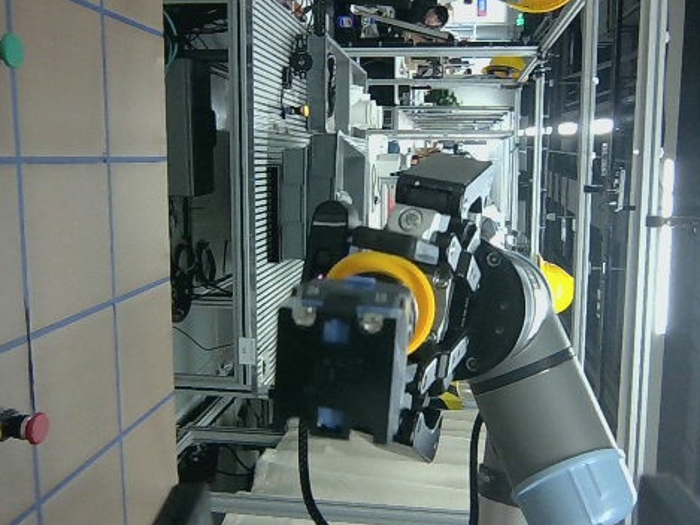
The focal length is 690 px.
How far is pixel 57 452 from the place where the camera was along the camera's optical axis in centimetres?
103.9

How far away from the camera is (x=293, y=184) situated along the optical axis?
2221 millimetres

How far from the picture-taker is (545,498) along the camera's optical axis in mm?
448

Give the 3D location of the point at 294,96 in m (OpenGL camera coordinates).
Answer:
(-0.192, 0.581, -2.407)

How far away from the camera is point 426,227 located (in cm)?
34.2

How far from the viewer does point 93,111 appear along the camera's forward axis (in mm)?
1097

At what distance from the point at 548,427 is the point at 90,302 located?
33.81 inches

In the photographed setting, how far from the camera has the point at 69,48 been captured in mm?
1023

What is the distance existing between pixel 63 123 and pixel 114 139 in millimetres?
153

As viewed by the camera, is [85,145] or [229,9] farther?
[229,9]

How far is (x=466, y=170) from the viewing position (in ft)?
1.180

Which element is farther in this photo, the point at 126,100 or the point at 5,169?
the point at 126,100

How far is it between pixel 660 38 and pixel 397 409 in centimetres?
139.7

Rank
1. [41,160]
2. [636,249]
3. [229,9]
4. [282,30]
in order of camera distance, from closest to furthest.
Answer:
[41,160] → [636,249] → [229,9] → [282,30]

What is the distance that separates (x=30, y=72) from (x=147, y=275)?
473 millimetres

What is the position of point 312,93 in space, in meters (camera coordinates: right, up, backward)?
(-0.136, 0.618, -2.512)

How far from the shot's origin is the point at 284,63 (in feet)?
7.381

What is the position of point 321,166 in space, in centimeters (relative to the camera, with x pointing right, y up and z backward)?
(-9.0, 30.8, -220.9)

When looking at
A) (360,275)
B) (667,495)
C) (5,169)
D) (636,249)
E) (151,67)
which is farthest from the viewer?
(636,249)

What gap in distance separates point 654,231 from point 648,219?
30 mm

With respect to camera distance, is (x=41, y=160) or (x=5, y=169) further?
(x=41, y=160)

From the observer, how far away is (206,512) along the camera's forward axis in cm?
14.2

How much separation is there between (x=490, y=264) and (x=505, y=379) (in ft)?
0.289
